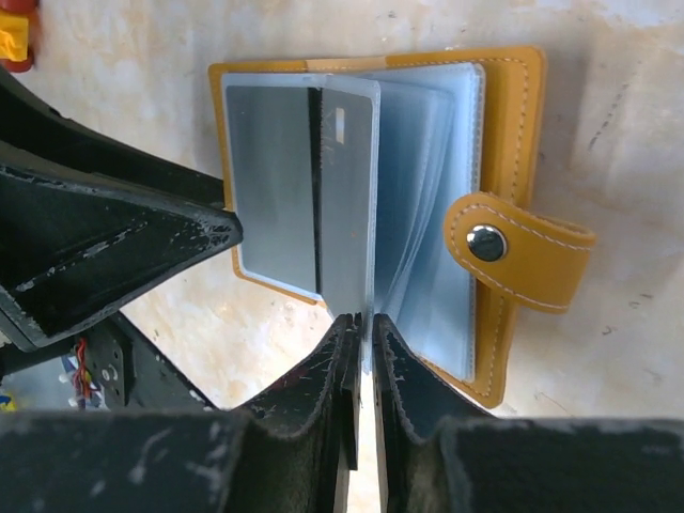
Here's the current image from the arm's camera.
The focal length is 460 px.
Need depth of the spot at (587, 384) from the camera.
About 140 mm

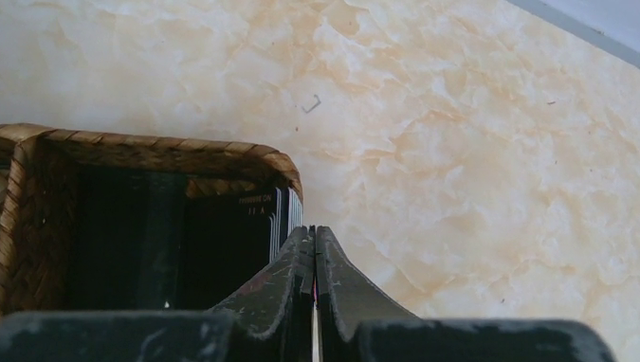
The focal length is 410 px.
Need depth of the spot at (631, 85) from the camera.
About 374 mm

